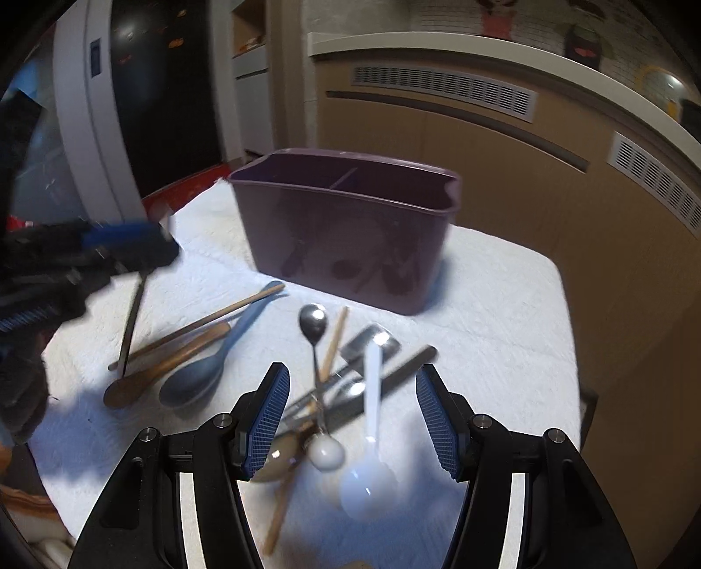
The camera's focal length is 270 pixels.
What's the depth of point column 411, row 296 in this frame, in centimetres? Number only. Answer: 21.3
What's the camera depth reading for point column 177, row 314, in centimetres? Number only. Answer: 22.8
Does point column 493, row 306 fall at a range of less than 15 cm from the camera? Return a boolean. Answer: False
